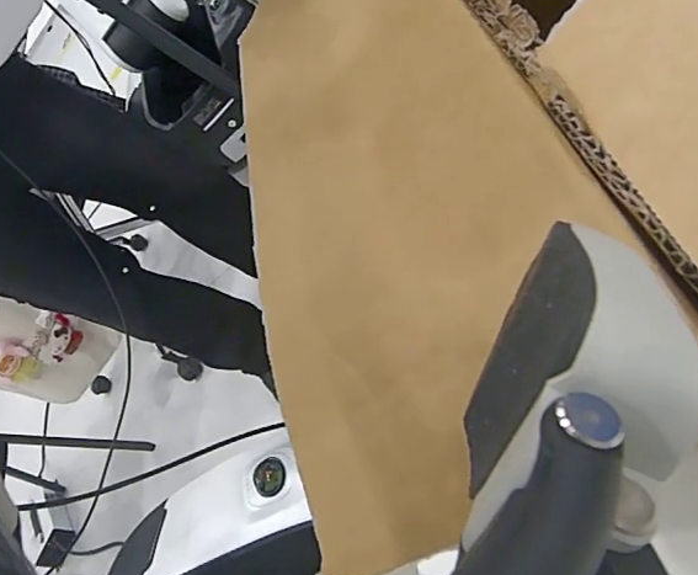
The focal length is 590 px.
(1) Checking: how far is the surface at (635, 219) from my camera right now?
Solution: ~13.3 centimeters.
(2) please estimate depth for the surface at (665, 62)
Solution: ~13.9 centimeters.
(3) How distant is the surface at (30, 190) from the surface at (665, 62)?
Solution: ~82.1 centimeters.
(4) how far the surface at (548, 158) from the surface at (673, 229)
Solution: ~3.4 centimeters.
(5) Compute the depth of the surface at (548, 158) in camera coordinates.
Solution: ~14.9 centimeters.
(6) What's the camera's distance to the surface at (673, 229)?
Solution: ~12.6 centimeters.
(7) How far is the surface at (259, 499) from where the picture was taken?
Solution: ~66.7 centimeters.
